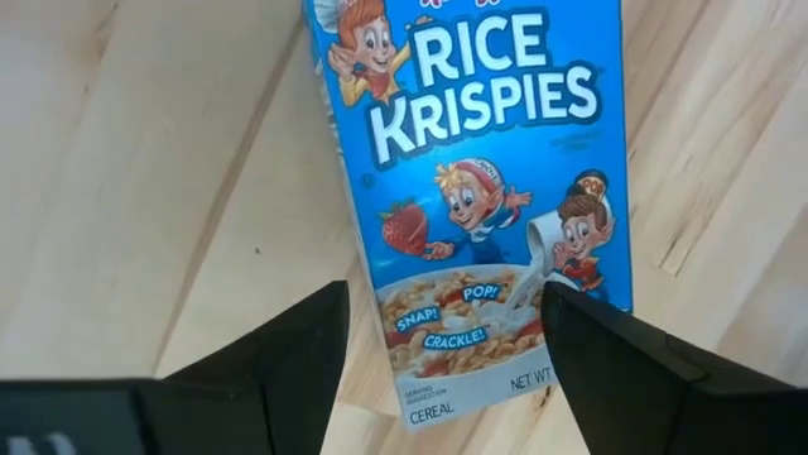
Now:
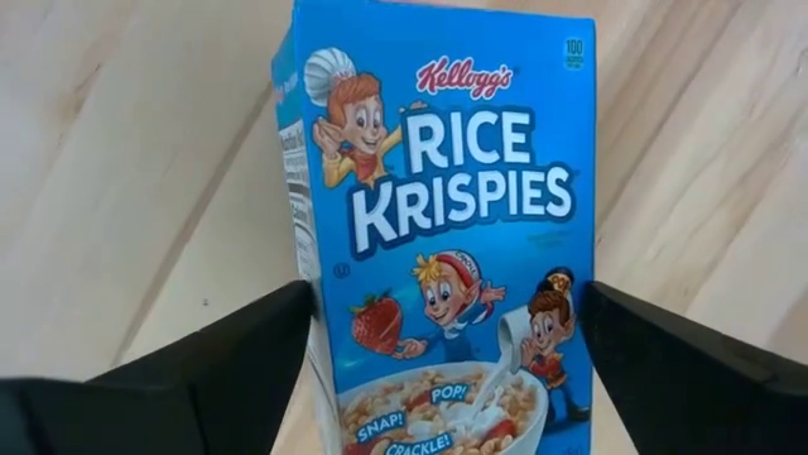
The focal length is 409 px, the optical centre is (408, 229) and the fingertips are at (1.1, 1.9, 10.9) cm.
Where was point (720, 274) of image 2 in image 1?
[741, 182]
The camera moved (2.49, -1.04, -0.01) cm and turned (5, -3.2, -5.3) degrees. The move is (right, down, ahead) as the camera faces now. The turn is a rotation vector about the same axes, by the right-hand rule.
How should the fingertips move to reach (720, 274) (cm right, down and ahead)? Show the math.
Same point in image 1: (741, 182)
Lens distortion: small
Without the rotation = (741, 182) rotated by (-5, 3.2, 5.3) degrees = (781, 250)
Shift in x = 781 − 720 = 61 px
Pixels from centre = 781 − 408 = 373 px
Depth = (focal length × move right − pixels from centre × move ahead) ÷ shift = (409 × 2.49 − 373 × (-0.01)) ÷ 61 = (1018.41 − (-3.73)) ÷ 61 = 1022.14 ÷ 61 = 16.8 cm
Right of the camera ≈ 13.0 cm
Down from the camera ≈ 1.9 cm
Offset = (right, down, depth) − fingertips = (13.0, 1.9, 16.8) − (1.1, 1.9, 10.9) = (11.9, 0.0, 5.9) cm
Is that point where the fingertips would close? no
